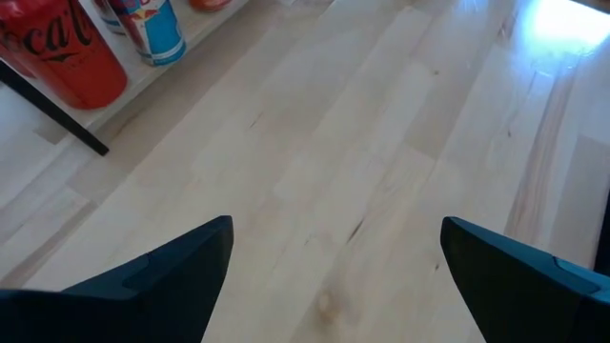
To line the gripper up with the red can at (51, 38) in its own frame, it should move 21 centimeters left and 7 centimeters up.
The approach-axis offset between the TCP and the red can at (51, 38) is 16 centimeters.
